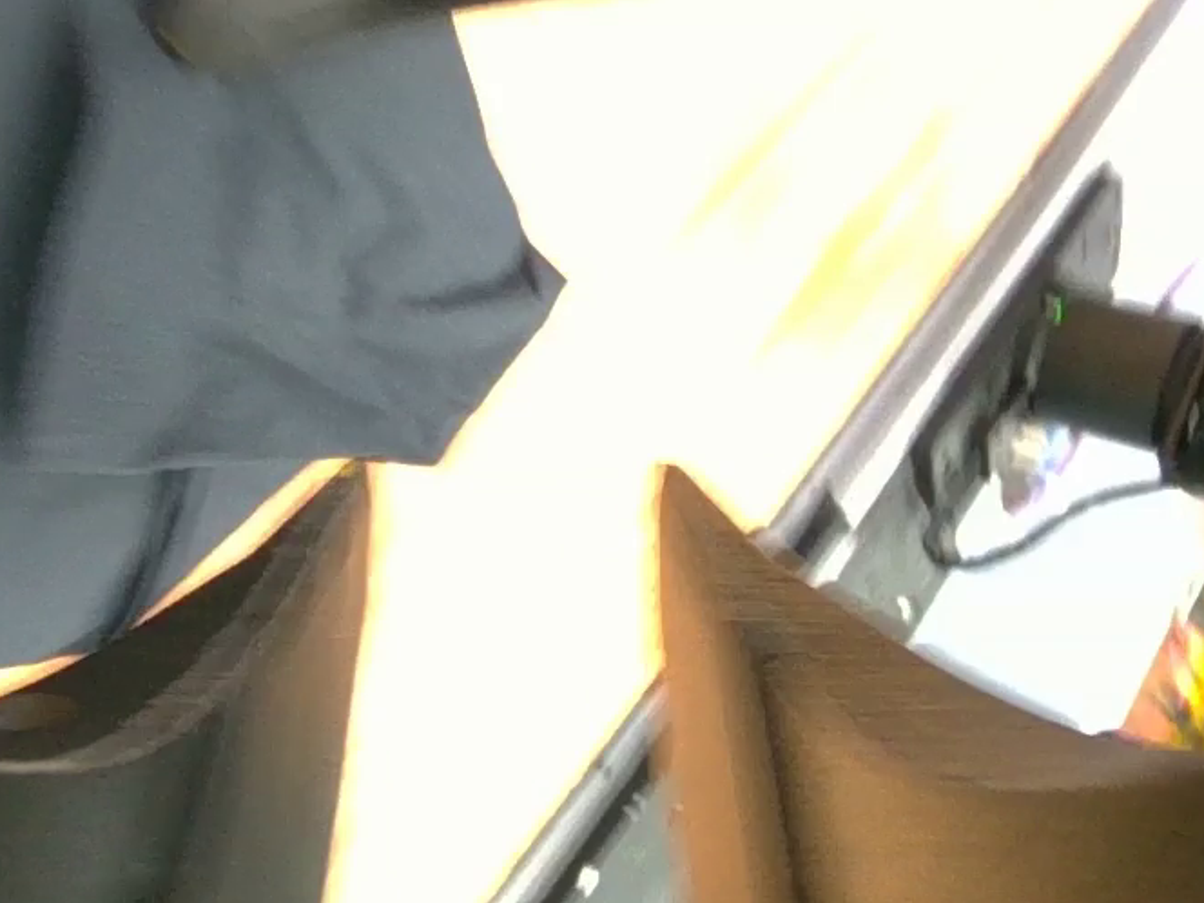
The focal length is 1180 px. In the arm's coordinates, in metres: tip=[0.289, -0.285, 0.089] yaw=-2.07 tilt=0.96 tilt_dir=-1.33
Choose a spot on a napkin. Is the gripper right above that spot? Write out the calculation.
Napkin: at (160, 220)
Where the gripper would land: (179, 355)
Offset right in the picture ≈ -0.002 m
Offset up in the picture ≈ 0.024 m
Picture right, in the arm's axes = (cos(yaw), sin(yaw)) = (cos(-2.07), sin(-2.07)) = (-0.479, -0.878)
Picture up, in the arm's axes = (-sin(yaw), cos(yaw)) = (0.878, -0.479)
Move = offset right × picture right + offset up × picture up = -0.002 × (-0.479, -0.878) + 0.024 × (0.878, -0.479) = (0.022, -0.010) m
Target = tip + move = (0.289, -0.285) + (0.022, -0.010) = (0.311, -0.295) m
Length of the move = √(0.022² + (-0.010)²) = 0.024 m
Lined up (within 0.02 m)? 0.024 ≥ 0.02, so no
